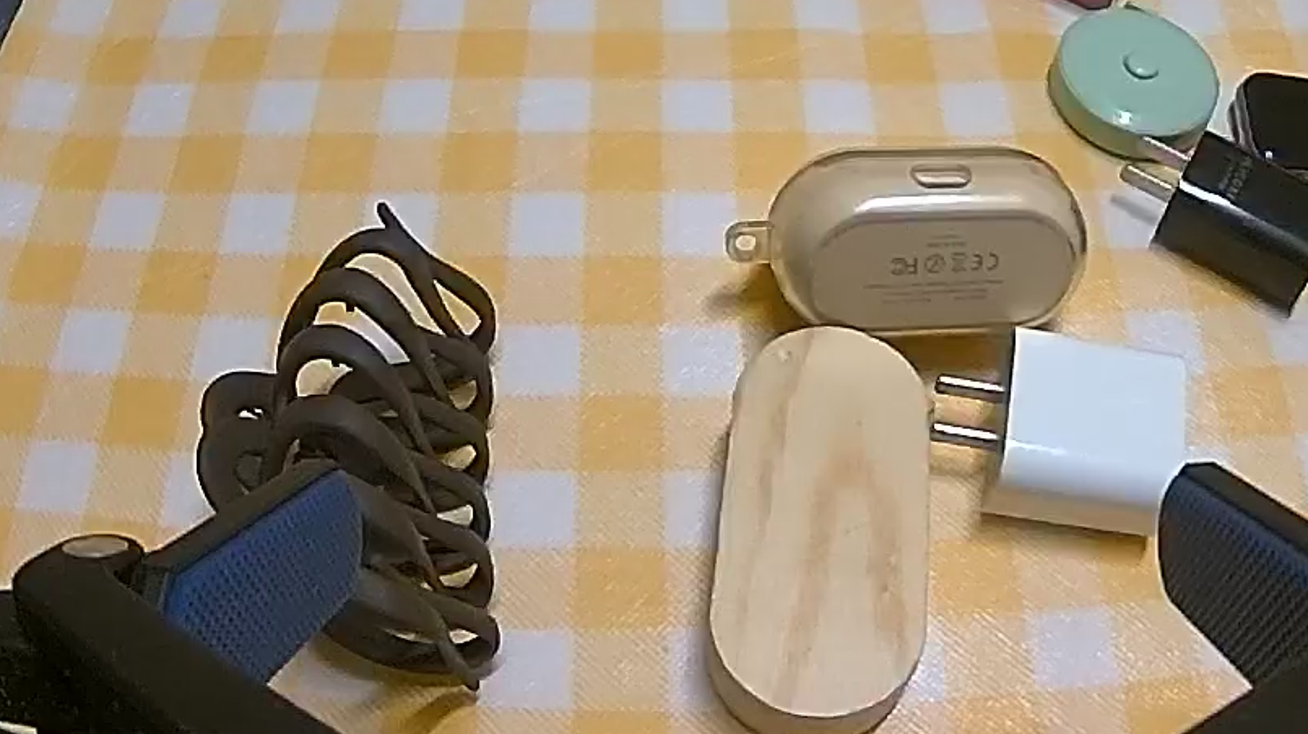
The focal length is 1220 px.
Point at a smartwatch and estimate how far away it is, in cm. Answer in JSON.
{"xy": [1307, 125], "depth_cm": 32.7}
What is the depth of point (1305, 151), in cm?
32.2
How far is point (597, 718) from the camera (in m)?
0.230
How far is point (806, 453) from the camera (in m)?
0.251
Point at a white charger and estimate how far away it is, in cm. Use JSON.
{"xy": [1087, 424], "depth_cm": 25.5}
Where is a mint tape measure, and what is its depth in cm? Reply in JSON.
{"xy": [1138, 73], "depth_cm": 33.3}
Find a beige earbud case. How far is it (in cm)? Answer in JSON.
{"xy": [923, 237], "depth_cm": 26.8}
